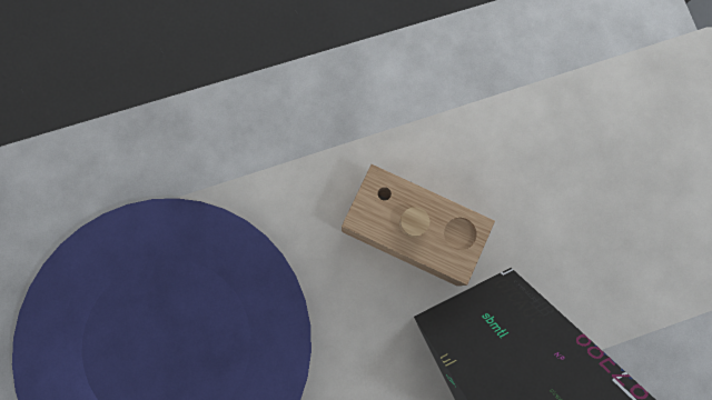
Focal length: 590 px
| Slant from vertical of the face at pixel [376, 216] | 90 degrees |
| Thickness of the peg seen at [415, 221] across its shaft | 2.4 cm |
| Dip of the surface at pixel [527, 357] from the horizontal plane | 57 degrees |
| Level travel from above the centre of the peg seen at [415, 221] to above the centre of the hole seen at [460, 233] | 4.1 cm |
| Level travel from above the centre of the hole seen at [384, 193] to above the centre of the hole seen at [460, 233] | 7.4 cm |
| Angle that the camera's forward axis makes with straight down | 9 degrees |
